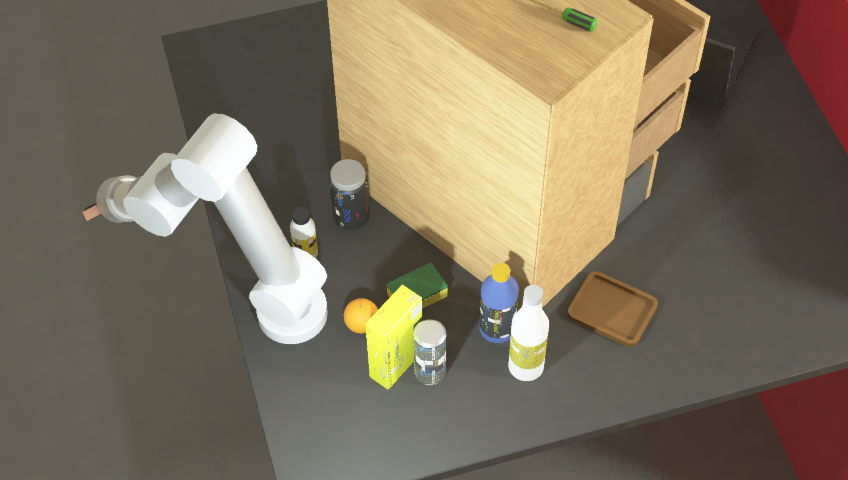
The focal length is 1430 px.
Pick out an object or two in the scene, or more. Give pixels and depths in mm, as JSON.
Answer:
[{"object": "bottle", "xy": [303, 231], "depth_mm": 2486}, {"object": "can", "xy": [430, 352], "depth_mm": 2322}]

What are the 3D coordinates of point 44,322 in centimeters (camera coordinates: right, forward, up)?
(-94.8, 357.9, -20.6)

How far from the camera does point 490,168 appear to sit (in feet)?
7.398

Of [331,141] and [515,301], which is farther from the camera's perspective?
[331,141]

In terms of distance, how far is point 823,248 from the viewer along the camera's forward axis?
8.427ft

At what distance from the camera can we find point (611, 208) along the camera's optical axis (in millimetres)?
2474

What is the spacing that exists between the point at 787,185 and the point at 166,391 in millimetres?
1600

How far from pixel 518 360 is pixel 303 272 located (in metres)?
0.386

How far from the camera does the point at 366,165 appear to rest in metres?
2.571

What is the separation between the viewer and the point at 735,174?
2.664 metres

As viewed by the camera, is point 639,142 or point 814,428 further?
point 814,428

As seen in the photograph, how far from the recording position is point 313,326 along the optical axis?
2.446 meters

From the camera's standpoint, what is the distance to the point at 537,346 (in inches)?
91.71

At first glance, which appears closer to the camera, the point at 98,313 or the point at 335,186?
the point at 335,186

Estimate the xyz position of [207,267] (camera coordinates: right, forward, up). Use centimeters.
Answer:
(-55.4, 366.9, -7.0)

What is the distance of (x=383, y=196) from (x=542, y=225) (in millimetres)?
430

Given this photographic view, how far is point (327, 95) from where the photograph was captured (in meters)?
2.780

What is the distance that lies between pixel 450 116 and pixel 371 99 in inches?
8.09
